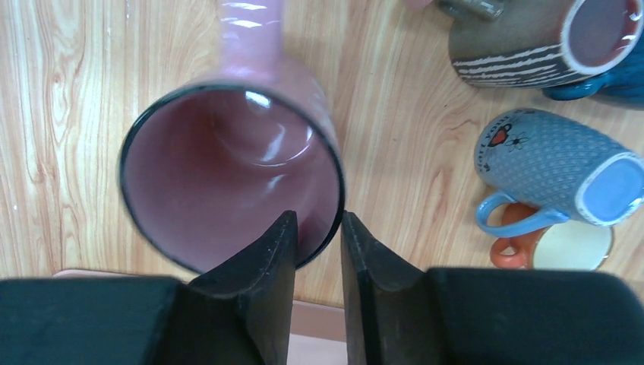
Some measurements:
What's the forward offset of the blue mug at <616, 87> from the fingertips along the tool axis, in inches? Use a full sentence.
For the fingertips to be even with the blue mug at <616, 87>, the arm must advance 3.9 inches.
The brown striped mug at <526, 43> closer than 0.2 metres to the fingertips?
Yes.
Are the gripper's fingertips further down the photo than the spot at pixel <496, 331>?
No.
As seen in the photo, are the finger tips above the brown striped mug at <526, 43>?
No.
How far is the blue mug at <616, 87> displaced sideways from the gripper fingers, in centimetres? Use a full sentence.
The left/right displacement of the blue mug at <616, 87> relative to the tool tip is 19.8 centimetres right.
